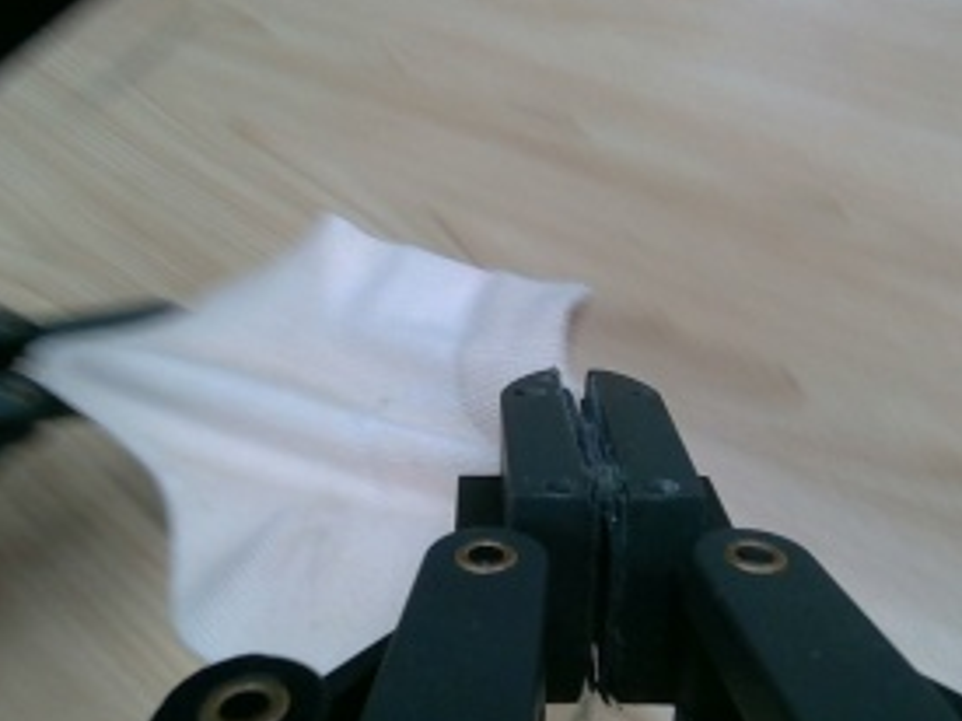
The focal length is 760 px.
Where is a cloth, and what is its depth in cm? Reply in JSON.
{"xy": [288, 407], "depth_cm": 21.9}
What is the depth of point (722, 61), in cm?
27.7
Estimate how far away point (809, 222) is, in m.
0.23
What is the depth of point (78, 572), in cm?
22.6
